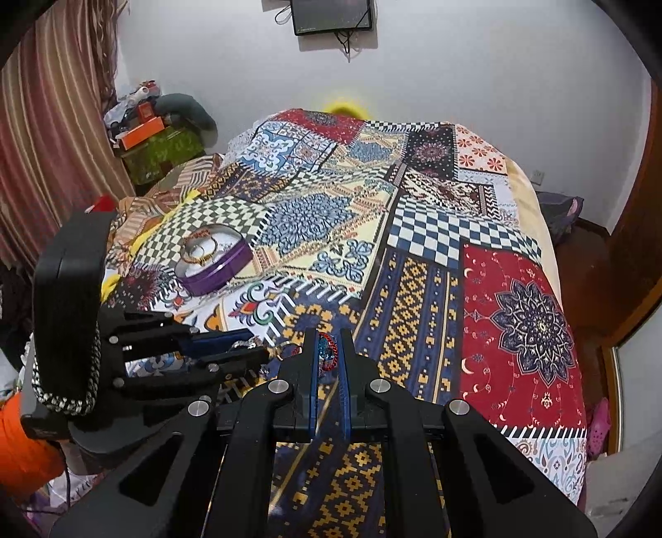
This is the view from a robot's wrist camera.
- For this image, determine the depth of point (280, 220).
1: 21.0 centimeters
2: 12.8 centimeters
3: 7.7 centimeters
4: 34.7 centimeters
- 4
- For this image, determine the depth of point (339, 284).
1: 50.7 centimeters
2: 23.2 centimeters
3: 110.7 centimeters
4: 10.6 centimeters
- 2
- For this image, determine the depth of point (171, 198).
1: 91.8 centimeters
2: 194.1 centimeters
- 1
